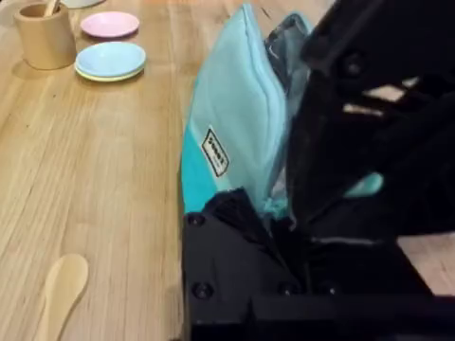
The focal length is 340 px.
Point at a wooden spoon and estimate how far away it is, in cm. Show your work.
Pixel: (69, 273)
Endpoints: (44, 292), (75, 303)
Size in the image = sqrt((75 - 44)**2 + (303 - 292)**2) = 33 px
Actual size ~ 2.0 cm
Distance from the camera = focal length * actual size / size in the image = 340 * 2.0 / 33 = 20.6 cm
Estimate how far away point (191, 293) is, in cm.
10.1
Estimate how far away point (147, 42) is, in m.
0.456
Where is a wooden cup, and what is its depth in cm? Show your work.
Pixel: (45, 32)
Endpoints: (22, 41), (71, 30)
Size in the image = sqrt((71 - 22)**2 + (41 - 30)**2) = 50 px
Actual size ~ 5.4 cm
Distance from the camera = focal length * actual size / size in the image = 340 * 5.4 / 50 = 36.7 cm
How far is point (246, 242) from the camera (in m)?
0.117
